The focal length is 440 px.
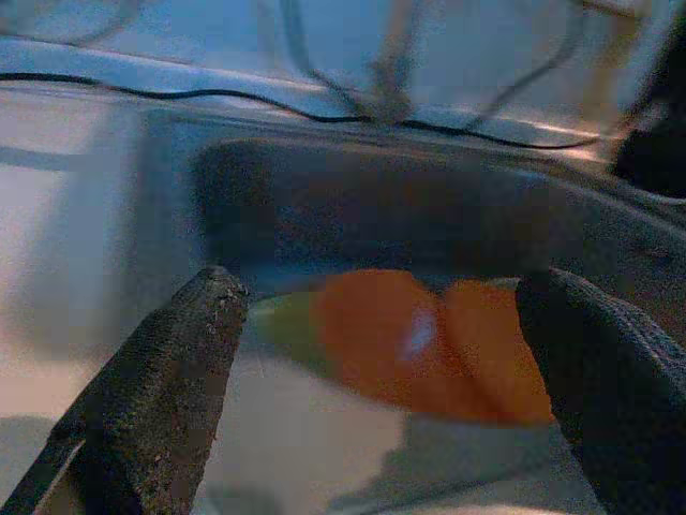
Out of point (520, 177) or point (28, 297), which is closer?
point (28, 297)

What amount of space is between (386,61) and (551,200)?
26.2cm

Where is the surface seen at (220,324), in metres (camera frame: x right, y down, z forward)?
(-0.025, 0.013, 0.086)

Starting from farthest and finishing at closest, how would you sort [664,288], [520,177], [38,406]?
[520,177] → [664,288] → [38,406]

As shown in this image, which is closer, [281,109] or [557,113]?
[281,109]

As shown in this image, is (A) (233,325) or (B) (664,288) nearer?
(A) (233,325)

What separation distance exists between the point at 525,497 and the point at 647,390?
0.258ft

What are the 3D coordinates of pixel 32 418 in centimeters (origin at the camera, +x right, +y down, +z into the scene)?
(-8.9, 4.6, 12.4)

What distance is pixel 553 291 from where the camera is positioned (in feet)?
0.298

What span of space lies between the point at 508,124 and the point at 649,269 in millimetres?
279

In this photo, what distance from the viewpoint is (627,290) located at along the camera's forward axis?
467 mm

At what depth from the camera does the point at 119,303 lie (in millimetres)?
172

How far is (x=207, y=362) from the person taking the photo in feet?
0.257

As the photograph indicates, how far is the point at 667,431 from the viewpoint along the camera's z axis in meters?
0.061

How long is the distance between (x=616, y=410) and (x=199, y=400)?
69 millimetres

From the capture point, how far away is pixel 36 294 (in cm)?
16.7

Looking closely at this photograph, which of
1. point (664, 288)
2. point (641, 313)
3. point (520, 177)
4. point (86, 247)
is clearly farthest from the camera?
point (520, 177)

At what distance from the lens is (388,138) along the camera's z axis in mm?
501

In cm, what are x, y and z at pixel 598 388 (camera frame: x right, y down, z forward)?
(4.4, 2.2, 7.4)

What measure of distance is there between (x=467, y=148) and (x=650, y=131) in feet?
0.729

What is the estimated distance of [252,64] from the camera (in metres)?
0.471

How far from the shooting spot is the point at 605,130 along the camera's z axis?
2.125ft

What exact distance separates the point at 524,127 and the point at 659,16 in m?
0.193
